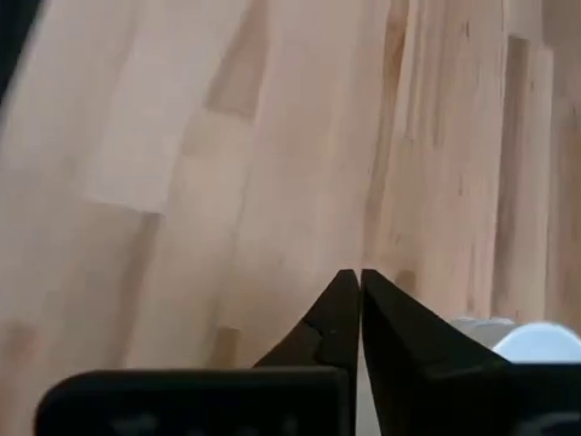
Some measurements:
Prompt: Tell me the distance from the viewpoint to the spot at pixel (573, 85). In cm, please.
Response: I'd estimate 30.3 cm.

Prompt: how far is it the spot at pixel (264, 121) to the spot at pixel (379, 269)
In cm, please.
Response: About 12.1 cm, straight-line.

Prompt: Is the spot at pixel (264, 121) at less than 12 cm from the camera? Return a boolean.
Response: False

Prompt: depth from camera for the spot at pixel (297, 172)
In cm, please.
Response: 25.3 cm, roughly.

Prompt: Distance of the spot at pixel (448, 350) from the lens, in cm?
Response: Estimated at 6.1 cm.

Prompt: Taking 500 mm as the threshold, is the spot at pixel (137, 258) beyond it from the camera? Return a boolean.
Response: False

